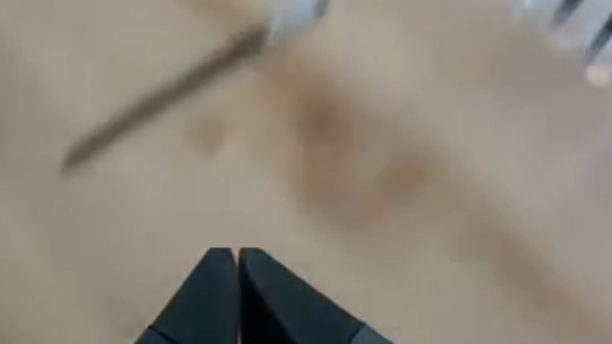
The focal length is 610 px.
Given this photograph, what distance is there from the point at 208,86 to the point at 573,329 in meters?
0.168

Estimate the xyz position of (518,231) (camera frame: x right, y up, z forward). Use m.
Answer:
(0.078, -0.022, 0.249)

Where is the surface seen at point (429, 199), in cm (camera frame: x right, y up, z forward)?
(4.7, -1.1, 25.3)

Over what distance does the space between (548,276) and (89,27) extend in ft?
0.726

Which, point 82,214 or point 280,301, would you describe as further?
point 82,214

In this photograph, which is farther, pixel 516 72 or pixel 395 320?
pixel 516 72

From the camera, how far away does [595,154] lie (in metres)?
0.263

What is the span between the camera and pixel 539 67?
27.8cm

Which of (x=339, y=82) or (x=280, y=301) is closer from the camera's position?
(x=280, y=301)

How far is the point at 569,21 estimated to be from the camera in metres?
0.287

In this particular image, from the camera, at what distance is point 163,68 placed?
27.3cm

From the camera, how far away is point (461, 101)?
271mm

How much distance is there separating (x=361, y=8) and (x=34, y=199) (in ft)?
0.553

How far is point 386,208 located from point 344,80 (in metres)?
0.060

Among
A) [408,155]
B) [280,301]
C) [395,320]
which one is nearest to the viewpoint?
[280,301]

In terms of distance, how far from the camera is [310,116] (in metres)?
0.266

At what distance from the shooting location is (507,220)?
251 millimetres

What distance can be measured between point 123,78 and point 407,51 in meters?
0.126

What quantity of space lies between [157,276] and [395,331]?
9.1 cm

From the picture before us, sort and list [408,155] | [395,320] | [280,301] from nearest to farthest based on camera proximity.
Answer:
[280,301] → [395,320] → [408,155]

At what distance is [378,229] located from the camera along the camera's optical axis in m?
0.247

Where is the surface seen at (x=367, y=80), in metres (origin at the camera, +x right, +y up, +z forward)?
(0.025, 0.039, 0.273)

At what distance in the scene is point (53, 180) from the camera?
0.250 m
